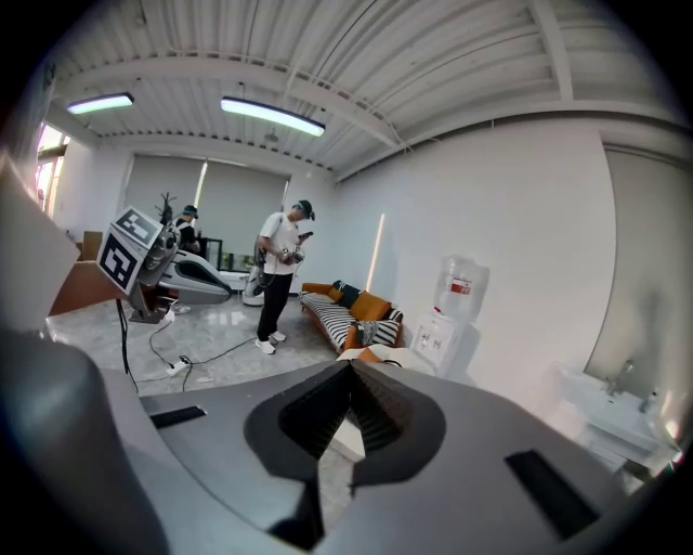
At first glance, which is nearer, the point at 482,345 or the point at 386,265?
the point at 482,345

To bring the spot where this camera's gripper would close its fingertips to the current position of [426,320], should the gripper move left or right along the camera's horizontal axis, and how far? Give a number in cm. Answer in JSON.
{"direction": "right", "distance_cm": 59.6}

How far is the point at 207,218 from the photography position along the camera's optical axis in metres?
2.373

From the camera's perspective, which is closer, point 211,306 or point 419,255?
point 419,255

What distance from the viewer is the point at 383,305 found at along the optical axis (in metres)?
1.818

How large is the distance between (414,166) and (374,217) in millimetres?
891

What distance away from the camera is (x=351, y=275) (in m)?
2.690

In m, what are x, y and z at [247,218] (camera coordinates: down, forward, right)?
(-1.197, 2.789, -2.011)

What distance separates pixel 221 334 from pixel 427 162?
316.7 cm

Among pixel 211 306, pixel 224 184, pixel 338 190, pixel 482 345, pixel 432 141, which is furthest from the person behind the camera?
pixel 338 190

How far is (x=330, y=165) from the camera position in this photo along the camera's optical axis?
2998mm

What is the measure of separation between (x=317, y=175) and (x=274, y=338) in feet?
10.642

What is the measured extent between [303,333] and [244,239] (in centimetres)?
222.1

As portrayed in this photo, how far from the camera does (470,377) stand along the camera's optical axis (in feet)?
3.485

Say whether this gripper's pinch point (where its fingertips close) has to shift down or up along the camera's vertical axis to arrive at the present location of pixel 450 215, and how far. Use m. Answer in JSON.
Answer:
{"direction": "up", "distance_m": 0.670}

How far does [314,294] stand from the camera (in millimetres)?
2741

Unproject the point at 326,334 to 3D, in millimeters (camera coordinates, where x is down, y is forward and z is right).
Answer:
(630, 1817, -273)

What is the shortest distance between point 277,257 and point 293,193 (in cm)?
213.9

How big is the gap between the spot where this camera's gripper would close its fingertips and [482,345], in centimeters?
148.7

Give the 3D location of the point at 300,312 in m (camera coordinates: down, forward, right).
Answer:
(0.579, 2.761, -0.869)

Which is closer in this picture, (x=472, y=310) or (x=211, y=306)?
(x=472, y=310)

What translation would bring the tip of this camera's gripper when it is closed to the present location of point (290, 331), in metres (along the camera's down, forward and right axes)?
(0.649, 1.997, -0.804)

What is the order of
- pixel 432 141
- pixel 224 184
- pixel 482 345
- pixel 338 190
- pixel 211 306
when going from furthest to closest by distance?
pixel 338 190, pixel 224 184, pixel 211 306, pixel 432 141, pixel 482 345

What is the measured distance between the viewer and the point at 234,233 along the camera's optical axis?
2714 millimetres

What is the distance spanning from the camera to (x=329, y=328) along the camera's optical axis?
68.18 inches

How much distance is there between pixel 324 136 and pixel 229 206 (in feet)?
7.033

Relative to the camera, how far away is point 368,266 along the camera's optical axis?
7.693 feet
